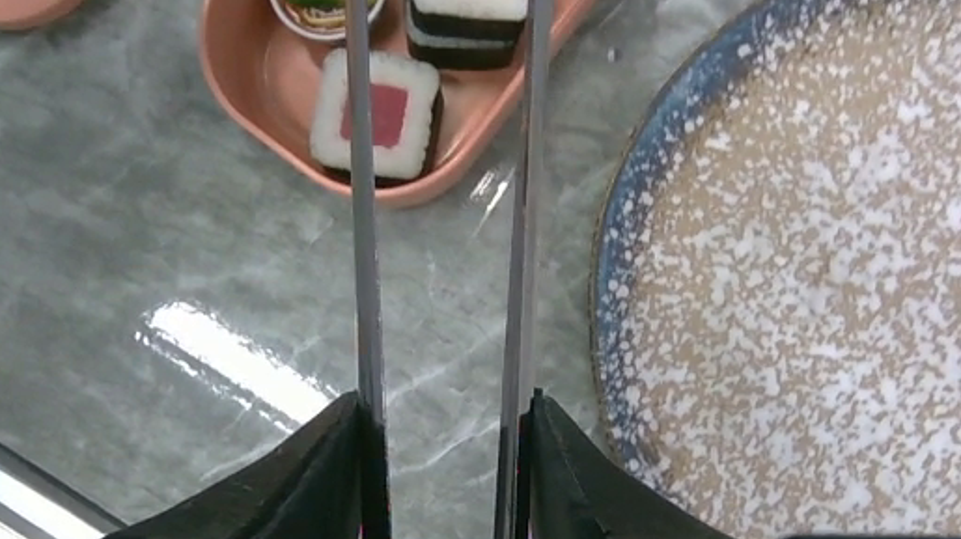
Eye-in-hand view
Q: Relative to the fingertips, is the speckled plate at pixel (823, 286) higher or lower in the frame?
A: In the frame, the speckled plate at pixel (823, 286) appears higher than the fingertips.
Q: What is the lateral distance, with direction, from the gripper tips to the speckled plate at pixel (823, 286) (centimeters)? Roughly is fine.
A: About 14 cm to the right, I think.
